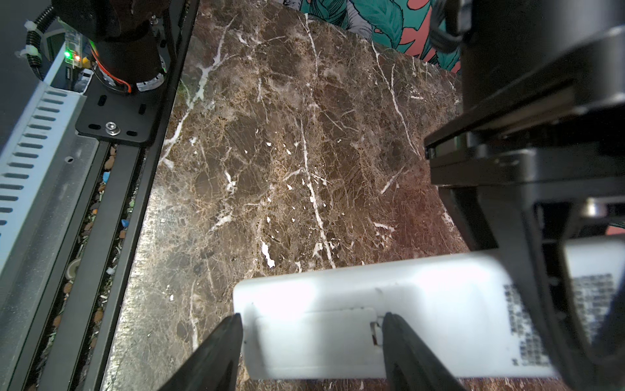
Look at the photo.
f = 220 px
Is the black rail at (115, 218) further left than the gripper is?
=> yes
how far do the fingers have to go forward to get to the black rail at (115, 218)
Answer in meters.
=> 0.140 meters
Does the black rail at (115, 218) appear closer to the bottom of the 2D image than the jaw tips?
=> no
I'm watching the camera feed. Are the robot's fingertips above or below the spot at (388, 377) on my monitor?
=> above
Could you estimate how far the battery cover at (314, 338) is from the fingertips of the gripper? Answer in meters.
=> 0.010 meters
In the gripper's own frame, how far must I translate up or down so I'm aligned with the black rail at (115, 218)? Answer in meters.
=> down: 0.031 meters
